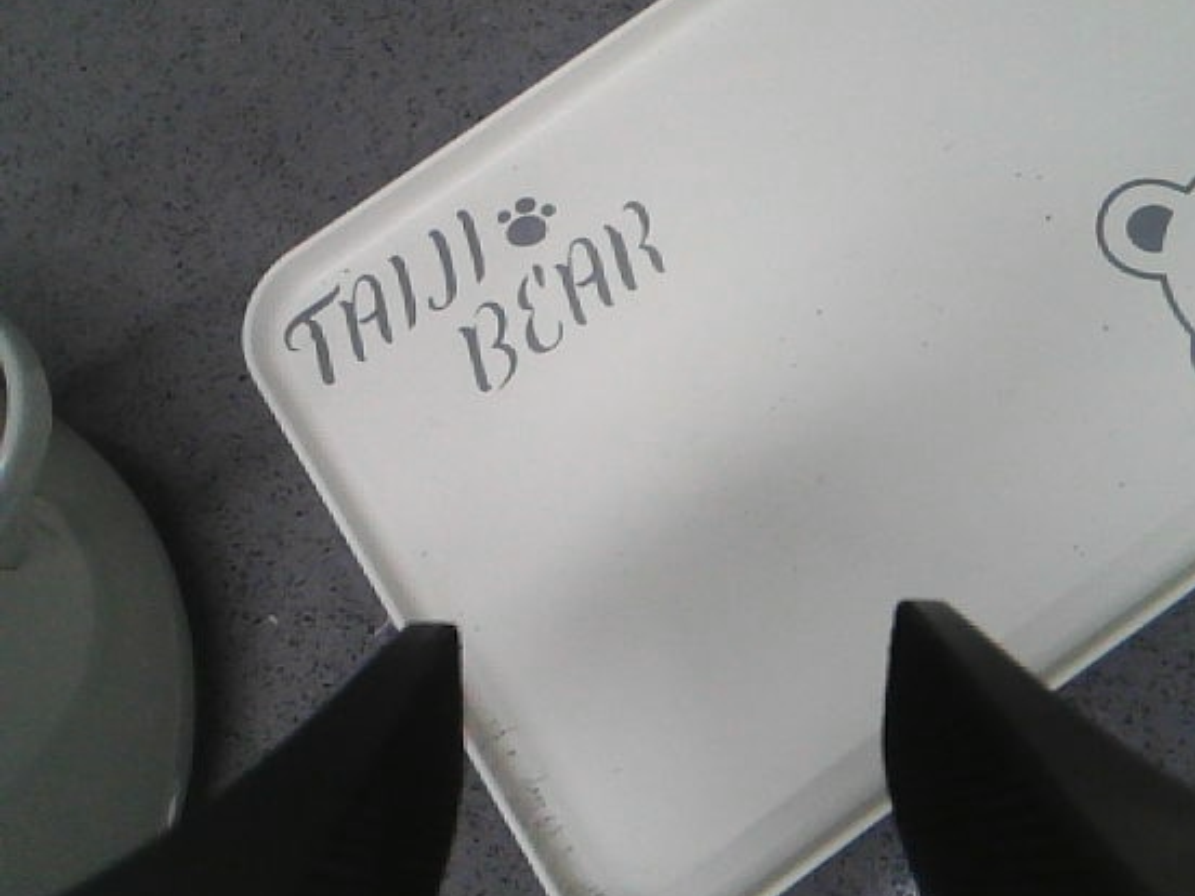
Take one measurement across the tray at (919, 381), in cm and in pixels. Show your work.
True span ≈ 26.8 cm
Endpoints: (661, 3), (1102, 650)
Apparent span = √((1102 − 661)² + (650 − 3)²) = 783 px
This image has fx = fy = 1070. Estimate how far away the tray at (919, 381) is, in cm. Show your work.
Depth = focal length × true span ÷ apparent span = 1070 × 26.8 ÷ 783 = 36.6 cm
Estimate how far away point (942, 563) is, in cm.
32.5
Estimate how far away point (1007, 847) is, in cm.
8.6
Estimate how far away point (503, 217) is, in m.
0.388
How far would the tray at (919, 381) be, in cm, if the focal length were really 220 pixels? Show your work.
Depth = focal length × true span ÷ apparent span = 220 × 26.8 ÷ 783 = 7.5 cm
